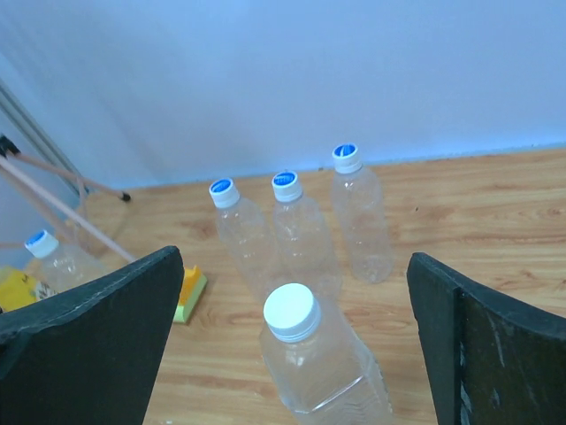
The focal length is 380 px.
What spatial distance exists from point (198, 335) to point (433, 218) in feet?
1.319

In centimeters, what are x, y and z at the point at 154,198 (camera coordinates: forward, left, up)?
(89.6, 29.5, 3.2)

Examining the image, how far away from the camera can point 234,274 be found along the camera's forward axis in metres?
0.637

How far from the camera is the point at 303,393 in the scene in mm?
284

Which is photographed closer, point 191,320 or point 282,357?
point 282,357

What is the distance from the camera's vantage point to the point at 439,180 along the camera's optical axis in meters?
0.645

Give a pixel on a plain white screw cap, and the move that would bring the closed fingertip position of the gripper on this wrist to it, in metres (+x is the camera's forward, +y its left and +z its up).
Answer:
(291, 311), offset (0.121, -0.002, -0.053)

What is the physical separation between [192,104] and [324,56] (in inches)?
11.39

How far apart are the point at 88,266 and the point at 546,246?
0.622 metres

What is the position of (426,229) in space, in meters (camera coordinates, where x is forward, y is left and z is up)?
(0.573, -0.223, -0.027)

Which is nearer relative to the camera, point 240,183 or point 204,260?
point 204,260

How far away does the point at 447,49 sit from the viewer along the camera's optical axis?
58.0 centimetres

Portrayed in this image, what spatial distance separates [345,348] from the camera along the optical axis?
0.284m

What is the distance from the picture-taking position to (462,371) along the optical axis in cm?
9.0

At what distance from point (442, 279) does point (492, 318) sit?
2.9 centimetres

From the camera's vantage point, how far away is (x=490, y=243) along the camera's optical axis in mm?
519

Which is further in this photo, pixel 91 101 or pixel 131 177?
pixel 131 177

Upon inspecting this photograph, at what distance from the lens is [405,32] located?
0.580 m
